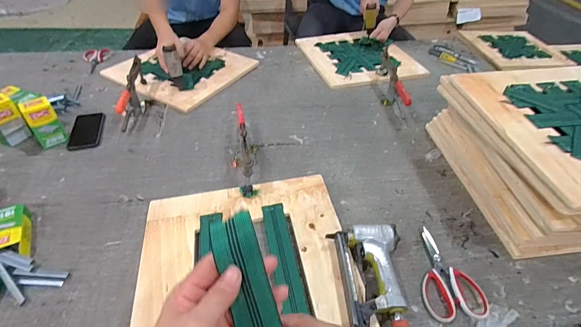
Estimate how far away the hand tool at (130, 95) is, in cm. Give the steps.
Edge pixels: (135, 55), (123, 132)
Actual size across the view ≈ 24.1 cm
Size in the image = √((135 - 123)² + (132 - 55)²) = 78 px
Focal length ≈ 310 px
Distance = focal length · actual size / size in the image = 310 · 24.1 / 78 = 95.8 cm
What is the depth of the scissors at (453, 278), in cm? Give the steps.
Edge pixels: (420, 234), (489, 310)
Actual size across the view ≈ 19.8 cm
Size in the image = √((489 - 420)² + (310 - 234)²) = 103 px
Distance = focal length · actual size / size in the image = 310 · 19.8 / 103 = 59.6 cm
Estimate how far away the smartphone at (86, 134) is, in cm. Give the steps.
Edge pixels: (66, 148), (104, 114)
Actual size across the view ≈ 14.8 cm
Size in the image = √((104 - 66)² + (148 - 114)²) = 51 px
Distance = focal length · actual size / size in the image = 310 · 14.8 / 51 = 90.0 cm
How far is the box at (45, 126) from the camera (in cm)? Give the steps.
Edge pixels: (30, 99), (57, 145)
Actual size across the view ≈ 14.2 cm
Size in the image = √((57 - 30)² + (145 - 99)²) = 53 px
Distance = focal length · actual size / size in the image = 310 · 14.2 / 53 = 83.1 cm
